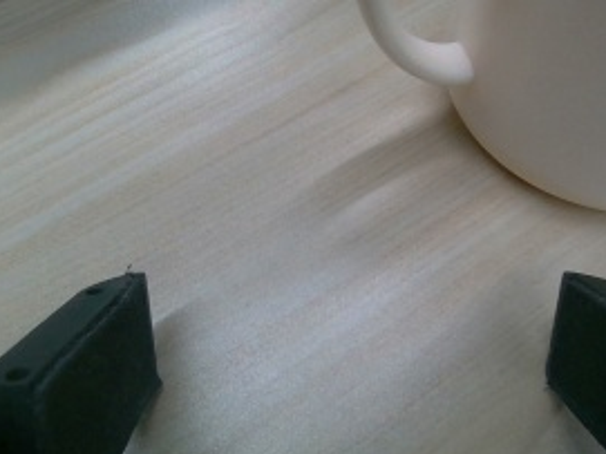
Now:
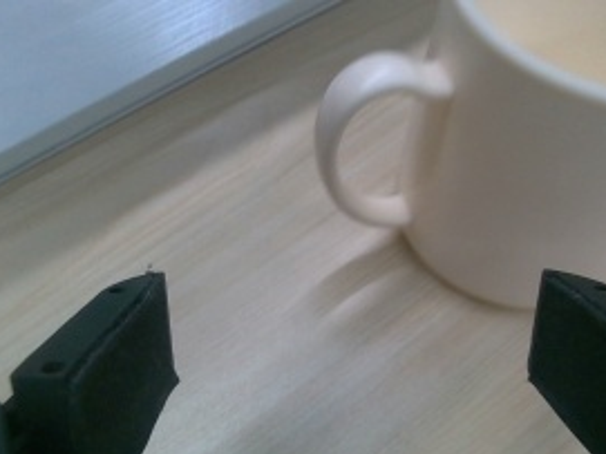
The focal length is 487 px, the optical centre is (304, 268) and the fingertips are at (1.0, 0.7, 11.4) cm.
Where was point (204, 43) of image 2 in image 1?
out of view
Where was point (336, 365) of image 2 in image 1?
[352, 281]
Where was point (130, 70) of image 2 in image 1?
out of view
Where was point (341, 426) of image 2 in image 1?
[355, 365]
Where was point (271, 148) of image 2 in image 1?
[272, 2]
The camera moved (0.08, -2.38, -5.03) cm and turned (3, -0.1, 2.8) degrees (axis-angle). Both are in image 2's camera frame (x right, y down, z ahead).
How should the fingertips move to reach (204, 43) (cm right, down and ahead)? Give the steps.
In image 1: out of view, so can't triangulate
Depth ≈ 21.2 cm
Right of the camera = (x - centre x) × depth / focal length = (204 - 304) × 21.2 / 487 = -4.4 cm
Down from the camera = (y - centre y) × depth / focal length = (43 - 268) × 21.2 / 487 = -9.8 cm
From the fingertips = (right, down, depth) - fingertips = (-4.4, -9.8, 21.2) - (1.0, 0.7, 11.4) = (-5.4, -10.5, 9.8) cm
Is that point where the fingertips would close? no
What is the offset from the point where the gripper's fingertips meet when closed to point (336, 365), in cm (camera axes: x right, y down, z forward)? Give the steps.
In image 1: (352, 281)
Lens distortion: small
Corrected for the turn = (352, 281) rotated by (-3, 0.1, -2.8) degrees = (354, 304)
Disparity in y = 304 - 365 = -61 px
Pixels from centre = 304 - 268 = 36 px
Depth = (focal length × move down - pixels from centre × move ahead) / disparity = (487 × (-2.38) - 36 × (-5.03)) / (-61) = (-1159.06 - (-181.08)) / (-61) = -977.98 / (-61) = 16.0 cm
Right of the camera = (x - centre x) × depth / focal length = (336 - 304) × 16.0 / 487 = 1.1 cm
Down from the camera = (y - centre y) × depth / focal length = (365 - 268) × 16.0 / 487 = 3.2 cm
From the fingertips = (right, down, depth) - fingertips = (1.1, 3.2, 16.0) - (1.0, 0.7, 11.4) = (0.1, 2.5, 4.6) cm
Is that point where the fingertips would close? no
